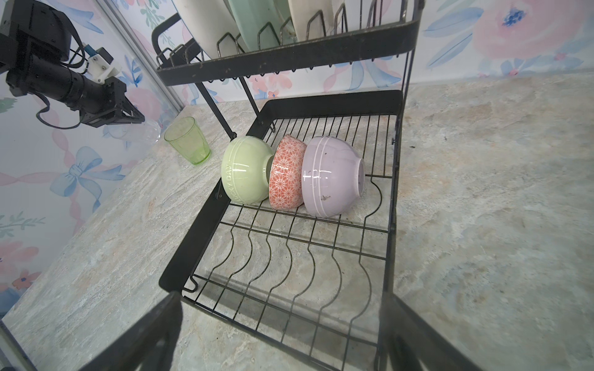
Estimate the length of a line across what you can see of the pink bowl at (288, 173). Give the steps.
Actual size: about 10.4 cm
Edge pixels: (285, 209), (289, 135)
Size in pixels = sqrt((289 - 285)^2 + (209 - 135)^2) = 74 px
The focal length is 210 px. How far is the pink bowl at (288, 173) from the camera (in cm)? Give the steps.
Depth = focal length * actual size / size in pixels = 210 * 10.4 / 74 = 29.5 cm
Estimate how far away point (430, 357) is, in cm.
6.3
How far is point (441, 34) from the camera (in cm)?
41.6
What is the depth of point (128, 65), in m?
0.68
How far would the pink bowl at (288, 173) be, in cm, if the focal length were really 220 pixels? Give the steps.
Depth = focal length * actual size / size in pixels = 220 * 10.4 / 74 = 30.9 cm
